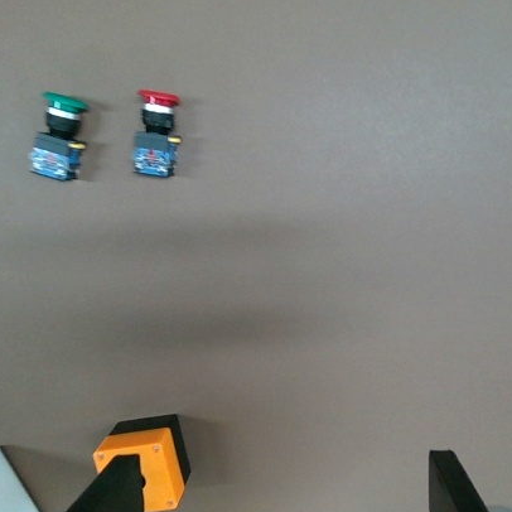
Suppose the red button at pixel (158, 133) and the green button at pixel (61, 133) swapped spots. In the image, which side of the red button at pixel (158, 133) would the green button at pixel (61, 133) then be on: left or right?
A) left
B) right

B) right

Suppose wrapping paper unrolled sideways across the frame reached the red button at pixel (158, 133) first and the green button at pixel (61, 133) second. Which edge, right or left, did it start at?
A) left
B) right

B) right

